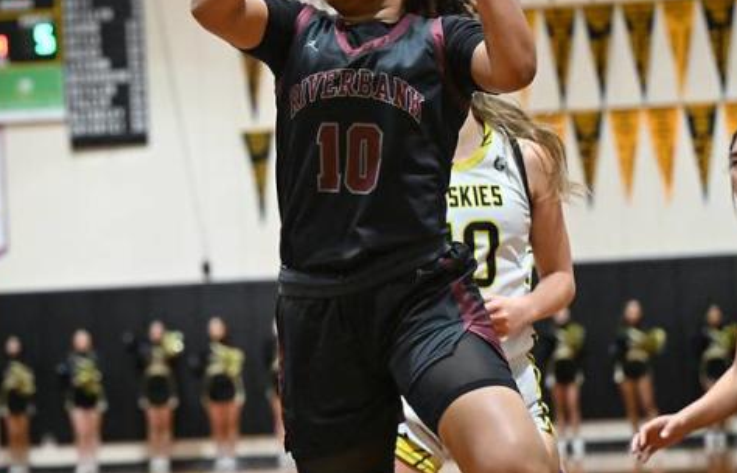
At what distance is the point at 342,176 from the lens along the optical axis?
3.35 m

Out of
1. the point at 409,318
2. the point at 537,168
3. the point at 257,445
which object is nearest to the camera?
the point at 409,318

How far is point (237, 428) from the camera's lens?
1659cm

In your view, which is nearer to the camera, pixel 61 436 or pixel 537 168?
pixel 537 168

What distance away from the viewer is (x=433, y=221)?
3364 millimetres

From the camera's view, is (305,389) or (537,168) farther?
(537,168)

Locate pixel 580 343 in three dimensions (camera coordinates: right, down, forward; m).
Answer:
(1.98, 1.00, 16.14)

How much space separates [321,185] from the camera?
3361 millimetres

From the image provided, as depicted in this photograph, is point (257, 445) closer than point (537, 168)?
No

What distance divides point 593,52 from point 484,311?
1378 centimetres

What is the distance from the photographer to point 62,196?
17.2 metres

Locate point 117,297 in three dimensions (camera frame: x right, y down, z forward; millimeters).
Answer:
(-2515, 617, 16962)

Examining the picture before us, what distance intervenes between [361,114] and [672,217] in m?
13.9

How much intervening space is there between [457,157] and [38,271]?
13054mm

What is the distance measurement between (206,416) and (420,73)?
13586mm

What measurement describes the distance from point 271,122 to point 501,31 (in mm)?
13653

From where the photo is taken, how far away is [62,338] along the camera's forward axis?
16948 mm

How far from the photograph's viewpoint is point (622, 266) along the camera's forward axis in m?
16.7

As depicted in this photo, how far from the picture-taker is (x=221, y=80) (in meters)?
17.1

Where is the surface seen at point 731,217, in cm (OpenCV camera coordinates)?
(352, -19, 1680)

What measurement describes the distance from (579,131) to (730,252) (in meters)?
1.86

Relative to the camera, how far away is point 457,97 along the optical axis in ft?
11.3

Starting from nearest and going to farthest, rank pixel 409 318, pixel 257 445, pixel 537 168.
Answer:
pixel 409 318
pixel 537 168
pixel 257 445
